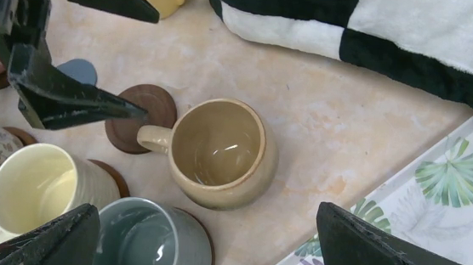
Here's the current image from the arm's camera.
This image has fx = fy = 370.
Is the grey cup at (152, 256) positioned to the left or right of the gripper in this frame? Left.
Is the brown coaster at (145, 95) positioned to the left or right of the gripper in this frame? Left.
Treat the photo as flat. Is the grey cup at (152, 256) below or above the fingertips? Below.
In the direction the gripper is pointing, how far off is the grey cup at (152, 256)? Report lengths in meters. 0.087 meters.
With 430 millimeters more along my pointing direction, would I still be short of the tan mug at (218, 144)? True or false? False.
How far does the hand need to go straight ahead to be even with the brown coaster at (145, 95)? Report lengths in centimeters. 26.6 centimeters.
